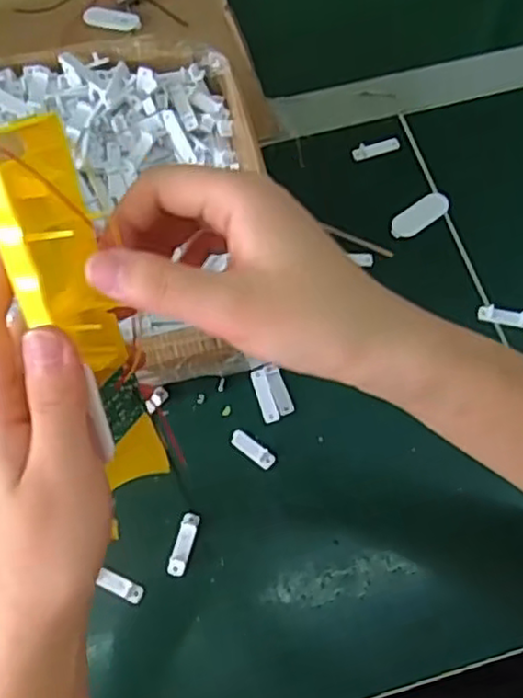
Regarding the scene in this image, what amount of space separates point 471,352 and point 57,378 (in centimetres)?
15.4

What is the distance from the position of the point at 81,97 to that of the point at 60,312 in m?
0.247

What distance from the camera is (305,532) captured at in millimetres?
417

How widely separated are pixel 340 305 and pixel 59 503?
0.123 meters

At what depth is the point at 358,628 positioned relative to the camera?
39.4cm

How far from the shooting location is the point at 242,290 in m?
0.240

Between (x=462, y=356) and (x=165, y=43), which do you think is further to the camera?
(x=165, y=43)

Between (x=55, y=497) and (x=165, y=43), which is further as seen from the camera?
(x=165, y=43)

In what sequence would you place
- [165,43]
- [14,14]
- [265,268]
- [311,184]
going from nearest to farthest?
[265,268] → [165,43] → [311,184] → [14,14]

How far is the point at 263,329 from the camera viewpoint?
240 mm

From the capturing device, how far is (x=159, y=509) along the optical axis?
1.369 ft

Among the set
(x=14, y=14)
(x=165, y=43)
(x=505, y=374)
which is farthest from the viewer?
(x=14, y=14)

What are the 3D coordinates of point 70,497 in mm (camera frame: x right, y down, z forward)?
(-69, 54, 245)

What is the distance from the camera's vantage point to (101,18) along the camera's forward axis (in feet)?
1.975

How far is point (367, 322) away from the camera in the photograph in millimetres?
245

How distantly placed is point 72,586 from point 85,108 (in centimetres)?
33.0

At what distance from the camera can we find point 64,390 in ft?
0.797

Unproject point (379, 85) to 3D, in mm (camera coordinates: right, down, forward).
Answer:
(96, -212, 564)

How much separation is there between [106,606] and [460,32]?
3.393 ft

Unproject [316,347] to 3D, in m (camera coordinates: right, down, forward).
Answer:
(0.020, -0.001, 0.243)

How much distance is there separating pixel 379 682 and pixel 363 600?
0.154 ft

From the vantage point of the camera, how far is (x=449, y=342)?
0.837ft

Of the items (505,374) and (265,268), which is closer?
(265,268)
